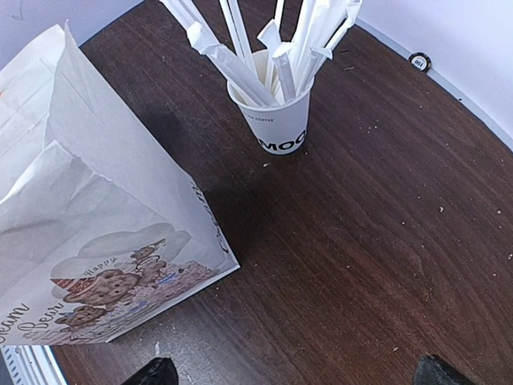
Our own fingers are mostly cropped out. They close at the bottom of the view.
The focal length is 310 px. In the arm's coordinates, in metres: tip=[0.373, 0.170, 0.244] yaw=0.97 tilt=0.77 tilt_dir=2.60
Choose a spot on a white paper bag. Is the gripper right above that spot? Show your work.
White paper bag: at (109, 235)
Spot straight below the gripper: (309, 342)
Gap right in the image ≈ -0.104 m
Gap up in the image ≈ 0.063 m
Image right, in the arm's axes = (cos(yaw), sin(yaw)) = (cos(0.97), sin(0.97)) = (0.565, 0.825)
Image up, in the arm's axes = (-sin(yaw), cos(yaw)) = (-0.825, 0.565)
Move = gap right · image right + gap up · image up = -0.104 · (0.565, 0.825) + 0.063 · (-0.825, 0.565) = (-0.111, -0.050) m
New position = tip + move = (0.373, 0.170) + (-0.111, -0.050) = (0.262, 0.120) m
Length of the move = √((-0.111)² + (-0.050)²) = 0.122 m
Lined up (within 0.02 m)? 0.122 ≥ 0.02, so no
